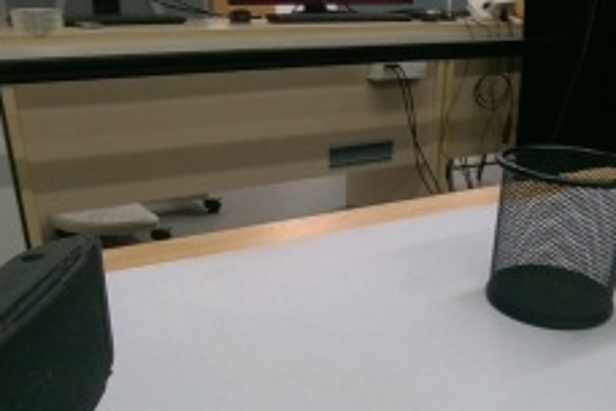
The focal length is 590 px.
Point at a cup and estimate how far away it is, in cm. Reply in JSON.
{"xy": [571, 185], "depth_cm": 33.4}
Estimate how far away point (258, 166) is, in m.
1.620
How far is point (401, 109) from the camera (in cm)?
173.4
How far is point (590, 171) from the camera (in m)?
0.390
